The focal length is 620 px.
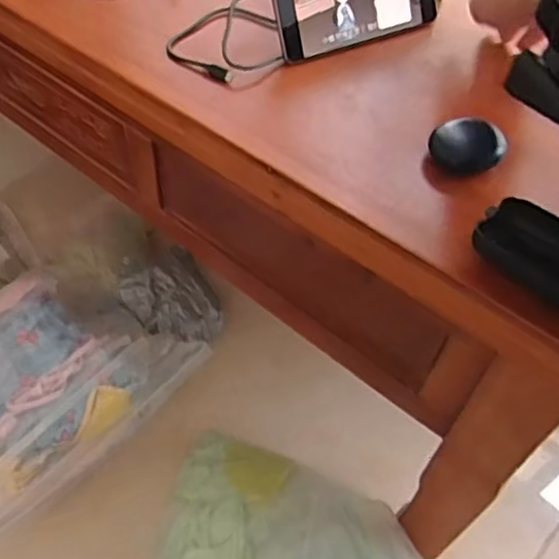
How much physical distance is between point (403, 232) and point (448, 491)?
0.30 meters

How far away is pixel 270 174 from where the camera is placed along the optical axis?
489 mm

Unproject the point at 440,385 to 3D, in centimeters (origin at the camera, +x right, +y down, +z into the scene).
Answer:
(13.5, 9.1, 54.1)

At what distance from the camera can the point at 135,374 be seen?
797 millimetres

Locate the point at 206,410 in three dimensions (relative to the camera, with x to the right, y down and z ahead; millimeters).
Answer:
(-115, 206, 958)

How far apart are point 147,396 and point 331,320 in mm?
329

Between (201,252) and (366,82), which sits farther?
(201,252)

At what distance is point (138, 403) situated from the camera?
81.1 centimetres

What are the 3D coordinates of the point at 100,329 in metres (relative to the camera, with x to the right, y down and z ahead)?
(-0.250, 0.070, 0.839)

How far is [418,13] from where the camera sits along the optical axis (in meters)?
0.60

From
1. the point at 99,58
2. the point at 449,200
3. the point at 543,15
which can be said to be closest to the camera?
the point at 543,15

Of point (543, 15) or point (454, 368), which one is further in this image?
point (454, 368)

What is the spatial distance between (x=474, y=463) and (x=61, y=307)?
1.867 ft

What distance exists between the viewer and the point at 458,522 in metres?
0.64

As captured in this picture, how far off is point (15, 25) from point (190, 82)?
0.23 m

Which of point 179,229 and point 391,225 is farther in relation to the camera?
point 179,229

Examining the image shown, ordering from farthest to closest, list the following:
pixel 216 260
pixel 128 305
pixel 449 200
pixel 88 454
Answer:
1. pixel 128 305
2. pixel 88 454
3. pixel 216 260
4. pixel 449 200

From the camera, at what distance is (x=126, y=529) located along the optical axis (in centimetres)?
78.3

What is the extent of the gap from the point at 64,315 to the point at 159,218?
22.9 cm

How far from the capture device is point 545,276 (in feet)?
1.36

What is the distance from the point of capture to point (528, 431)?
48.2 cm

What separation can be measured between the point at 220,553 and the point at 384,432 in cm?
32.9

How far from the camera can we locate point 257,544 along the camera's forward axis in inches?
27.29
